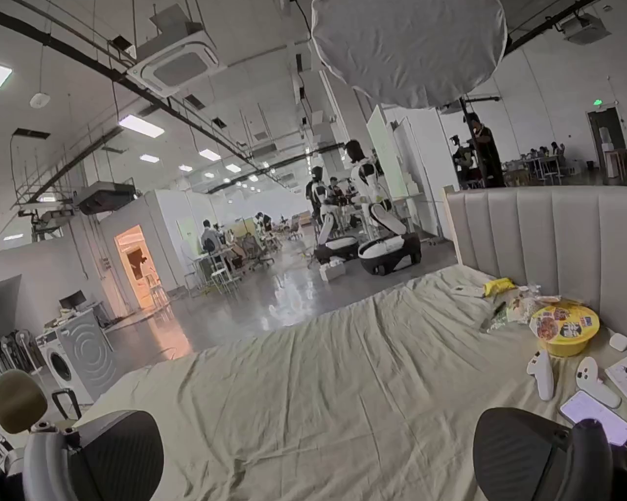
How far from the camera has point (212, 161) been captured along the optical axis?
7.46 m

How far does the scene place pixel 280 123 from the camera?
7.59 meters

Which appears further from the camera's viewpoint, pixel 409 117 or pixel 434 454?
pixel 409 117

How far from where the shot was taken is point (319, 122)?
7303 mm

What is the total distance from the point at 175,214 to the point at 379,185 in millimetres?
6165

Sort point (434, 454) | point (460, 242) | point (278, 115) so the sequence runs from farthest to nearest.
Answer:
point (278, 115) → point (460, 242) → point (434, 454)

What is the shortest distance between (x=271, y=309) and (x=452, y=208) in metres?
2.68

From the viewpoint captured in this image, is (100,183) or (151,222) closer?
(100,183)

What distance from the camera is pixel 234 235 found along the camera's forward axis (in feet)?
22.68

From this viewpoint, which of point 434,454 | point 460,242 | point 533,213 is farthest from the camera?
point 460,242

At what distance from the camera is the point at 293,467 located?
45.2cm

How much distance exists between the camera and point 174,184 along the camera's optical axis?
24.142 ft

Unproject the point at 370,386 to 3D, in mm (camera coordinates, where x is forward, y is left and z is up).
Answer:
(649, -149, -348)

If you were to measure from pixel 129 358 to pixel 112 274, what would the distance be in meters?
4.69

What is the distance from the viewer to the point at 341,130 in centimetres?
614.8

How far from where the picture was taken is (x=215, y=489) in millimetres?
419

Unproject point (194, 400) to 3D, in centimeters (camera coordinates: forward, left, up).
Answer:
(81.4, 42.0, -51.4)

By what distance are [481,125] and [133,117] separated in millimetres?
5391

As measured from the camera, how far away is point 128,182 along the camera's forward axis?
666.3cm

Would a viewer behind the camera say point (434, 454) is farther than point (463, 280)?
No

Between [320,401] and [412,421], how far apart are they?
0.26 metres

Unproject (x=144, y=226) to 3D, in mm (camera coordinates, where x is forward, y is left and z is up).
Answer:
(6768, 4656, 763)

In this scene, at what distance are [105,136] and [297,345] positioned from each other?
5739 millimetres
